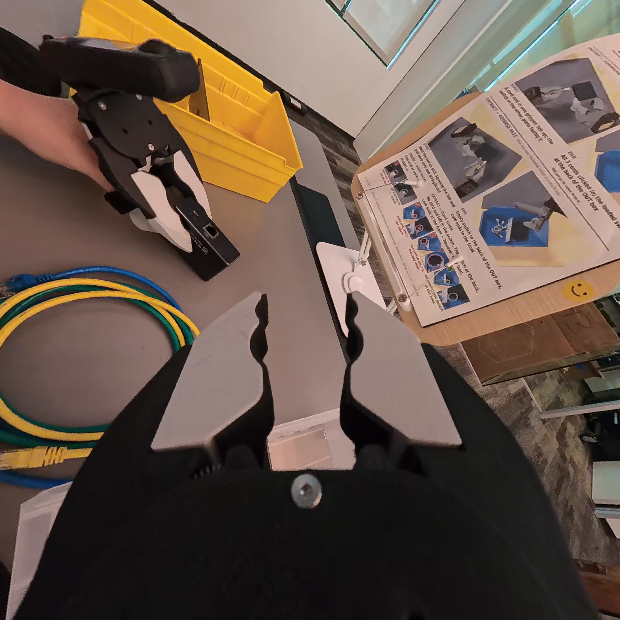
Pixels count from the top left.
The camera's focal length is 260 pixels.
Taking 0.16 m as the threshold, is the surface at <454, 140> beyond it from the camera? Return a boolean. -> True
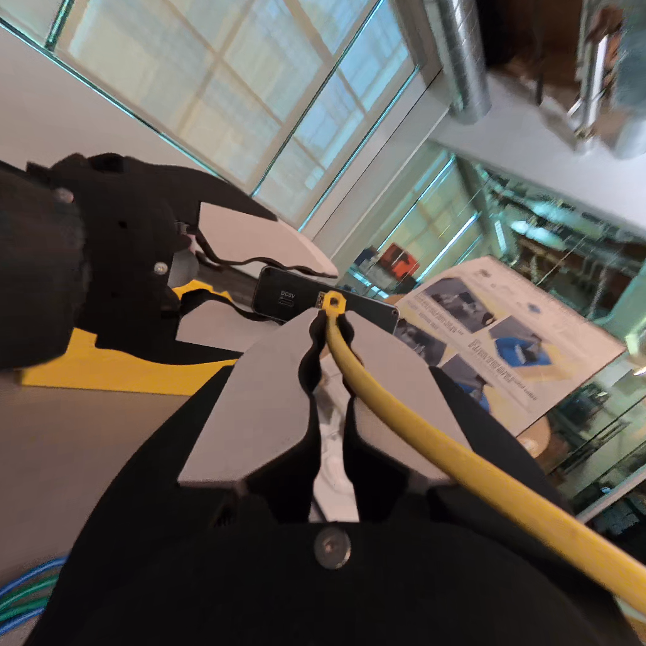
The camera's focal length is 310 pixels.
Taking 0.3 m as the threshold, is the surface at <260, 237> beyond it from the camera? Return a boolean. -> False
